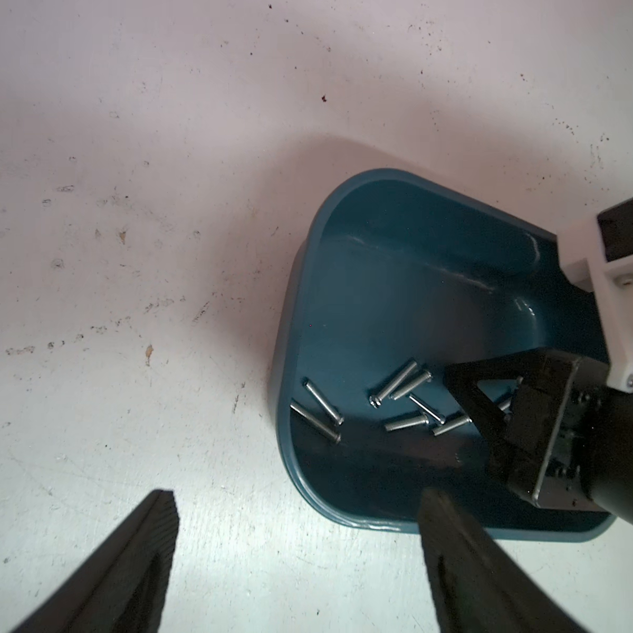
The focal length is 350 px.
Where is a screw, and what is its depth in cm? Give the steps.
Position in the image: (376, 399)
Opposite edges: (371, 404), (414, 360)
Size in pixels = √((414 − 371)² + (404 − 360)²) = 62 px
Actual size ≈ 4.4 cm
Depth = focal length × actual size ÷ size in pixels = 350 × 4.4 ÷ 62 = 24.8 cm
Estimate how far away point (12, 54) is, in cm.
18.5
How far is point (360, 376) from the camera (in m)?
0.238
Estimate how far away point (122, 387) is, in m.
0.193
